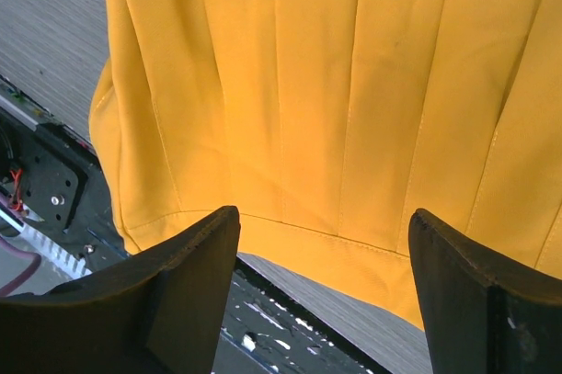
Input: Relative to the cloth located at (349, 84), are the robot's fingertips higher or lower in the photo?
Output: lower
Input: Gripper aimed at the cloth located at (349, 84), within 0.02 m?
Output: no
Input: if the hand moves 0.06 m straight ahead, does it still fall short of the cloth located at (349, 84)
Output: yes
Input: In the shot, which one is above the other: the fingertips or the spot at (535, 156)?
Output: the spot at (535, 156)
